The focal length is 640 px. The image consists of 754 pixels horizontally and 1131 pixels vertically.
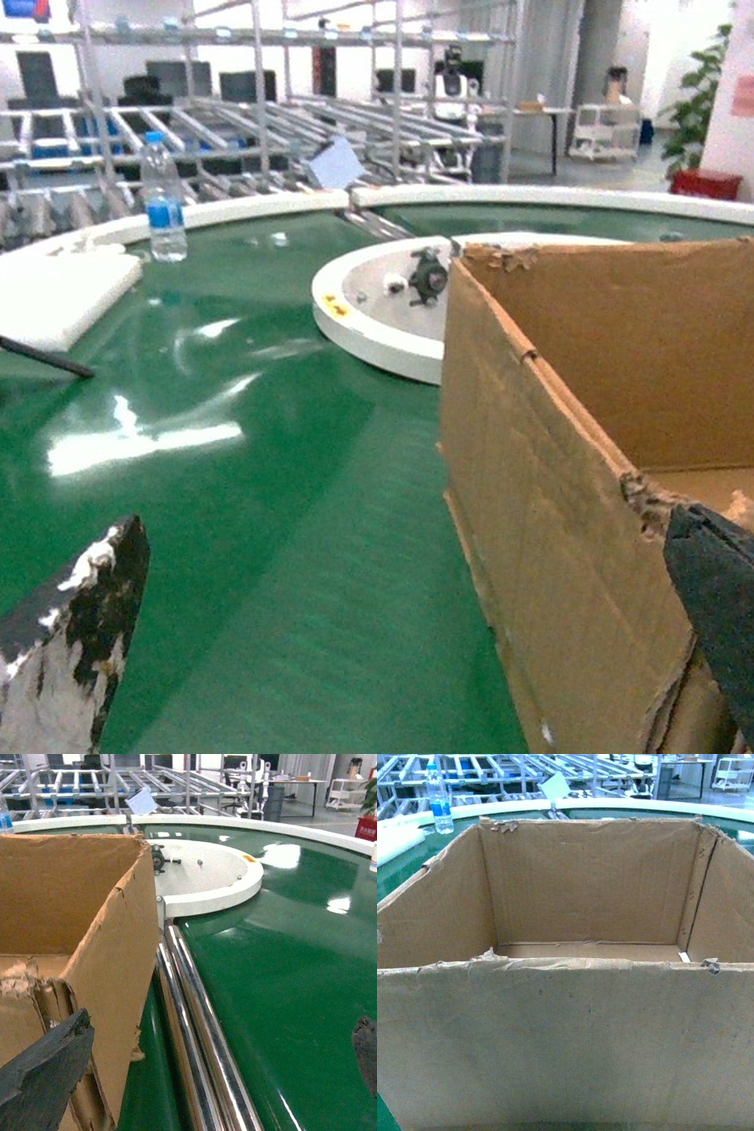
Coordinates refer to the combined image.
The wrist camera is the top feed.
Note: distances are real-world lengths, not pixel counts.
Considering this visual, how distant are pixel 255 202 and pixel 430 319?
0.576 m

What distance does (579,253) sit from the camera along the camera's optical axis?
1.465ft

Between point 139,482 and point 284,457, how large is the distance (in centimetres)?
12.7

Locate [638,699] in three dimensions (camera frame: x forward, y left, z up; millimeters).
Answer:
(198, -82, -102)

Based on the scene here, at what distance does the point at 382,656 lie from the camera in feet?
1.252

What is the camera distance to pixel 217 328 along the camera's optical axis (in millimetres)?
856

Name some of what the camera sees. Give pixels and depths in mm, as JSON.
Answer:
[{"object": "green conveyor belt", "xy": [235, 517], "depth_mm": 501}]

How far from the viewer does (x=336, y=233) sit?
4.394 ft

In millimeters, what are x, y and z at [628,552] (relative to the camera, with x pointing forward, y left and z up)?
(199, -79, -55)

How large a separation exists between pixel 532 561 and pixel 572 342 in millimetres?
225

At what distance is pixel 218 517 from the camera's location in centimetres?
50.1

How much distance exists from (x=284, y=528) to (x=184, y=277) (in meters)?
0.677

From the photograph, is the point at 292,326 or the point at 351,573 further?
the point at 292,326

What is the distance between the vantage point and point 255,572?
0.446m

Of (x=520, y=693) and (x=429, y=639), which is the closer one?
(x=520, y=693)

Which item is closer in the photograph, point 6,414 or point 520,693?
point 520,693

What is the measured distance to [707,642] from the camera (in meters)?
0.099

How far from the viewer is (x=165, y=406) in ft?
2.180
